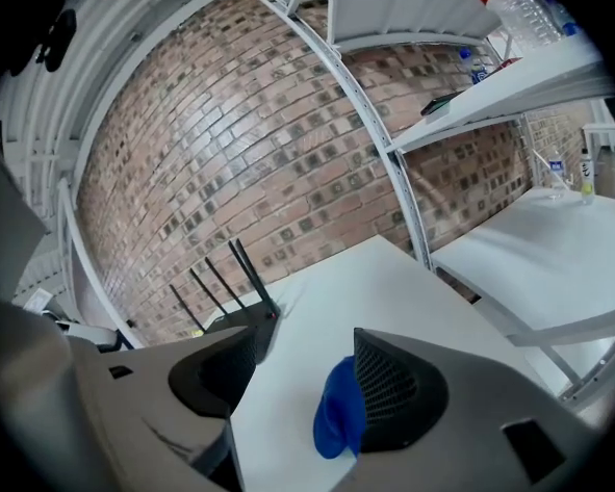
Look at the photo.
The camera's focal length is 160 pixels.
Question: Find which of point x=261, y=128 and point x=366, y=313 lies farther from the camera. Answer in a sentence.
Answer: Of point x=261, y=128 and point x=366, y=313, the more distant from the viewpoint is point x=261, y=128.

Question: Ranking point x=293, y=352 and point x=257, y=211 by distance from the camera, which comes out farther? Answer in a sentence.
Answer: Of point x=293, y=352 and point x=257, y=211, the more distant from the viewpoint is point x=257, y=211.

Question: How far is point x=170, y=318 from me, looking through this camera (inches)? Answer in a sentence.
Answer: Looking through the camera, point x=170, y=318 is about 32.3 inches away.

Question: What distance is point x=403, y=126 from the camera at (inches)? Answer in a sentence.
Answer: The estimated depth of point x=403, y=126 from the camera is 17.0 inches.

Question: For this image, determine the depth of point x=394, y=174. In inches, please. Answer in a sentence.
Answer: The depth of point x=394, y=174 is 17.0 inches.

